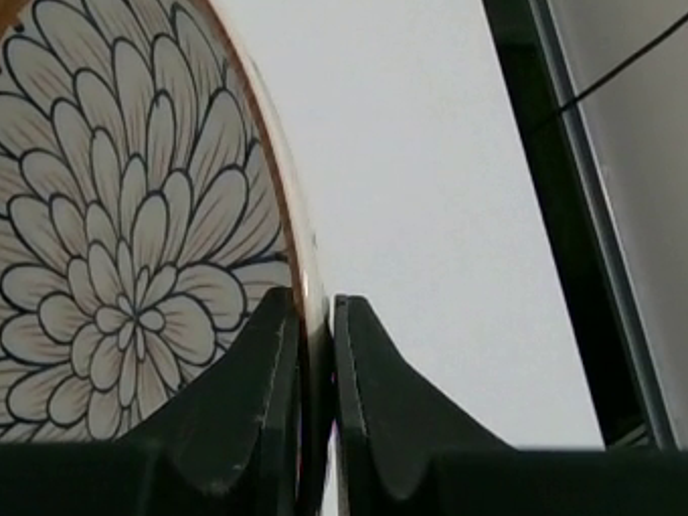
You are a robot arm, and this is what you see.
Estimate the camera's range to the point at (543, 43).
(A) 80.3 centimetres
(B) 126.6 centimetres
A
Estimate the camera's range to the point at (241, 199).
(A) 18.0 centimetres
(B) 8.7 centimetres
A
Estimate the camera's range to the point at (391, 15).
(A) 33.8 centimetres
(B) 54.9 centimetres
B
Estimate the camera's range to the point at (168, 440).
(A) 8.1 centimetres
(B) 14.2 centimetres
A
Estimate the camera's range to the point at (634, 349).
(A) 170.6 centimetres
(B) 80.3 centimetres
B
